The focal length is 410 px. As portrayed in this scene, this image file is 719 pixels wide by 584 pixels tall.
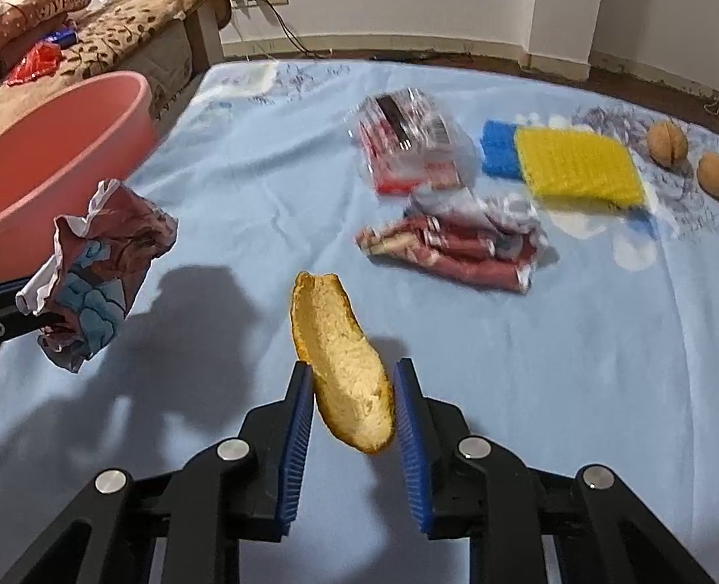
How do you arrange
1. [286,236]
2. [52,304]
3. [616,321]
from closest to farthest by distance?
[52,304]
[616,321]
[286,236]

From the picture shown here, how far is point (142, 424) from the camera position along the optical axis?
0.15m

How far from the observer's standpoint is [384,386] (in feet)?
0.41

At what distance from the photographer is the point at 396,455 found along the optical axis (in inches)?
5.73

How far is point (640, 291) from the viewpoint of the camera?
0.598ft

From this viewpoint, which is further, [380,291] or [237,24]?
[237,24]

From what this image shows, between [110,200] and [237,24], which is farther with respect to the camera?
[237,24]

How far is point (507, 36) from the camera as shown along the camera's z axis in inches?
55.05

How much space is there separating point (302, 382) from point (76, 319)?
92mm

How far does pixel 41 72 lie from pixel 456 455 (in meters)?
0.72

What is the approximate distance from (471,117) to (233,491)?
0.29 m

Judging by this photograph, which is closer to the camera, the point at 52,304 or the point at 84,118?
the point at 52,304

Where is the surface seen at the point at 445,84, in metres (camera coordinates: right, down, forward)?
(0.070, -0.166, 0.295)

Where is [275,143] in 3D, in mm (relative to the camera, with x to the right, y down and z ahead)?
(-59, -103, 268)

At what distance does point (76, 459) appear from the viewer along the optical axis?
0.14 m

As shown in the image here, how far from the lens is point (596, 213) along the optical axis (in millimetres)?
217

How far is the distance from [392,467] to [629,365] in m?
0.12

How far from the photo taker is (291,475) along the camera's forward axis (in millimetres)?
82

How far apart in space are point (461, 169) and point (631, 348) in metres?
0.14

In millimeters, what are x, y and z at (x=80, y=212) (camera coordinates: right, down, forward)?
(-189, -51, 227)

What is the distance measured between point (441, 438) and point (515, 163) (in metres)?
0.20

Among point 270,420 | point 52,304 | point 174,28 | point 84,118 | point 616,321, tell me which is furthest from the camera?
point 174,28

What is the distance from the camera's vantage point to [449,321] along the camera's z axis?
0.18 m
